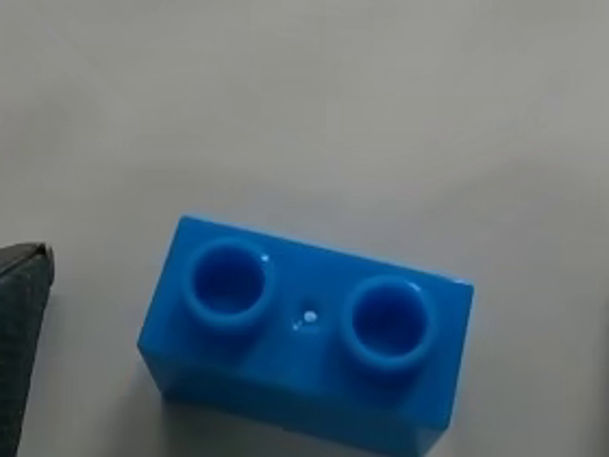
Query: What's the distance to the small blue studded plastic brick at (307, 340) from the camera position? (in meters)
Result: 0.082 meters from the camera.
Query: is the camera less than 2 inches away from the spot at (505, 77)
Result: No.
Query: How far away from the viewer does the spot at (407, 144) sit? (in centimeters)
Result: 11.1 centimeters from the camera.
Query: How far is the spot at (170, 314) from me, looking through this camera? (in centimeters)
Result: Around 8.5 centimeters.
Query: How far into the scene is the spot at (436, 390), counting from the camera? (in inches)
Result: Depth: 3.1 inches.
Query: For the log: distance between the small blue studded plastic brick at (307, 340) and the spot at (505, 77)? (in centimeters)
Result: Around 5.2 centimeters, point to point.
